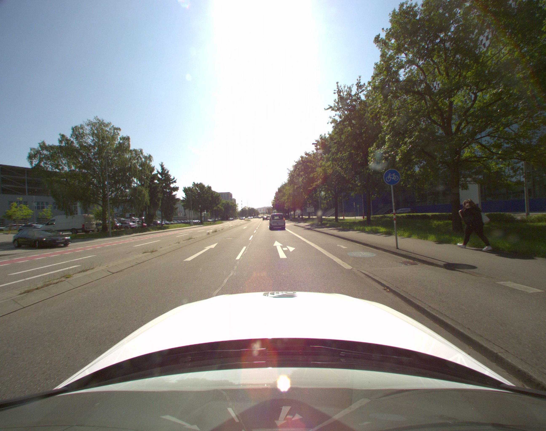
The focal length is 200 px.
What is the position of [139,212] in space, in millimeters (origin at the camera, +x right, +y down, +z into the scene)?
(-19384, -196, 28941)

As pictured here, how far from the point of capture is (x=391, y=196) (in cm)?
5230

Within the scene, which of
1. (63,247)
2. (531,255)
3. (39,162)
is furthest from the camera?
(39,162)

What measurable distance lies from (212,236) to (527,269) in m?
15.6

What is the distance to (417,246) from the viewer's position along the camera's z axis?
7.68 metres

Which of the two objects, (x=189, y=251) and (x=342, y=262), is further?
(x=189, y=251)

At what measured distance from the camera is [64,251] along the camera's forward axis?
12.5 m

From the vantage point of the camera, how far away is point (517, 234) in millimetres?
10247

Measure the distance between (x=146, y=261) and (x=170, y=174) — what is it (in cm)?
4171

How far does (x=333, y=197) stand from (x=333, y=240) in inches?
800

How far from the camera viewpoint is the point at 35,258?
1044cm

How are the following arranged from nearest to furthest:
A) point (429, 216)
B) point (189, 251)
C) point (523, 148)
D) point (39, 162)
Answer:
point (189, 251), point (523, 148), point (429, 216), point (39, 162)

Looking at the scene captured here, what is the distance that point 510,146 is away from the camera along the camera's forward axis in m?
11.6

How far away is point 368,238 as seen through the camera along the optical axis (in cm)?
1059

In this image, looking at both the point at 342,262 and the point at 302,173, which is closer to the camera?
the point at 342,262

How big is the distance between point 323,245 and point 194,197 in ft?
207

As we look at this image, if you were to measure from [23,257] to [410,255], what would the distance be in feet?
61.3

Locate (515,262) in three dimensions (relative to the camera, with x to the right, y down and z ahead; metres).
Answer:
(5.67, 1.14, 4.86)

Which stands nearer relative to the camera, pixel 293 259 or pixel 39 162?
pixel 293 259

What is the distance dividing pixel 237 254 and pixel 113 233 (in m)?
27.1

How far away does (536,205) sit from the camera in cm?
2414

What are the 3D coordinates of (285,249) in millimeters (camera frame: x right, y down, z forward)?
(358, 1511, 8831)

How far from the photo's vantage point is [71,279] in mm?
4681
